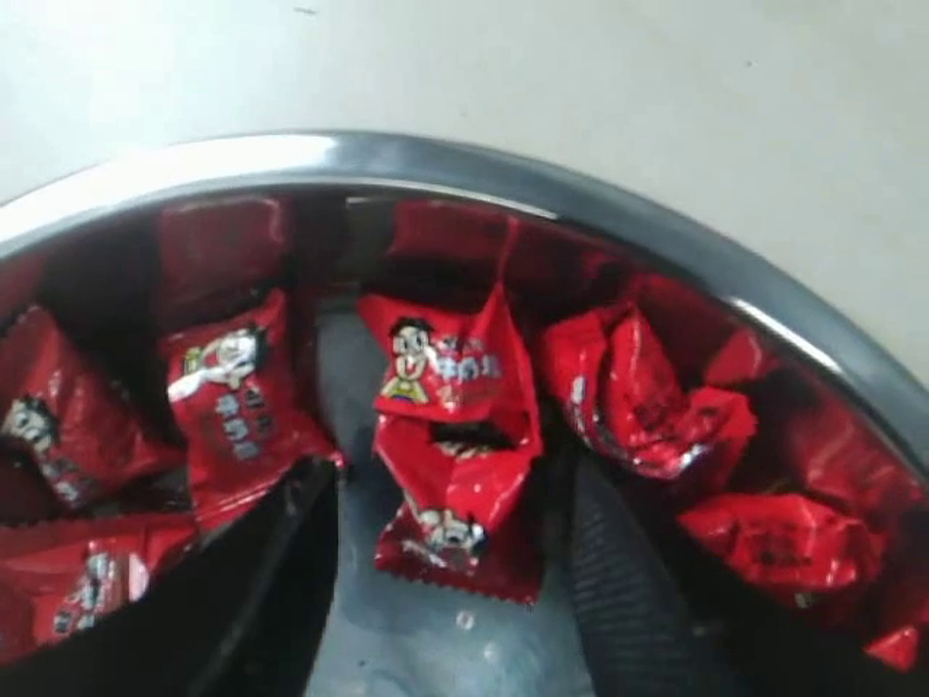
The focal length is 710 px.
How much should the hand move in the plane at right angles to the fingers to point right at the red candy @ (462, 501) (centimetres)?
Right: 0.0 cm; up: 0.4 cm.

